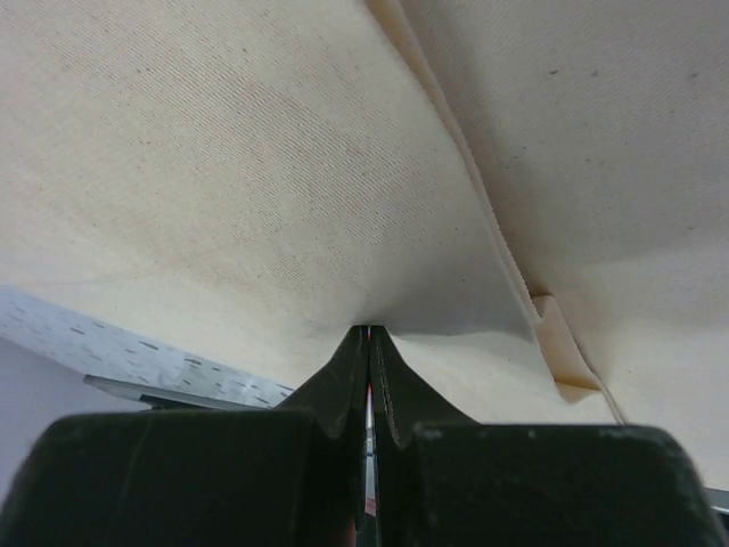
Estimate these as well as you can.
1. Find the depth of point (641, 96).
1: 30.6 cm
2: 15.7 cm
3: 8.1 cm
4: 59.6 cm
3
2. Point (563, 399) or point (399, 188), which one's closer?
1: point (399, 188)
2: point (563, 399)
1
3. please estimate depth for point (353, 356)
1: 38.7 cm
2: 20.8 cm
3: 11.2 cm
3
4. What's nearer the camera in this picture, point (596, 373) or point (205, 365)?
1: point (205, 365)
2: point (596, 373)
2
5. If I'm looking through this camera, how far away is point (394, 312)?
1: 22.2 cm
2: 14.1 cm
2
